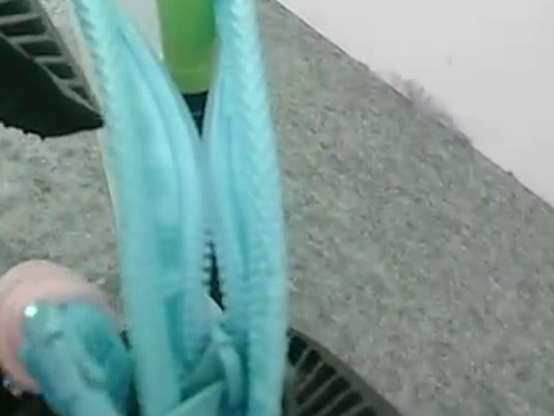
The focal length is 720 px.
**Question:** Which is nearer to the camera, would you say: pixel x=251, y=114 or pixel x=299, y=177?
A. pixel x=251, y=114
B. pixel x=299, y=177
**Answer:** A

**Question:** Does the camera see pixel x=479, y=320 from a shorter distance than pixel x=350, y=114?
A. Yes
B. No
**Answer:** A

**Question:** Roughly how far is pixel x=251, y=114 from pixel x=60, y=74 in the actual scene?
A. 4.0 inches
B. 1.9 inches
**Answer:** B

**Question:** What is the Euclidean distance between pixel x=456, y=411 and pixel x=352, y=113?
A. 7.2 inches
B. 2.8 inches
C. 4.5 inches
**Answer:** A

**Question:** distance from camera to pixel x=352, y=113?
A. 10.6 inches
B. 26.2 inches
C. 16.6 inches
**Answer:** C

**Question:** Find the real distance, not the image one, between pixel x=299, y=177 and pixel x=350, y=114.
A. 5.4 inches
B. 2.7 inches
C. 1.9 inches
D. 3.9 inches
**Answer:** B

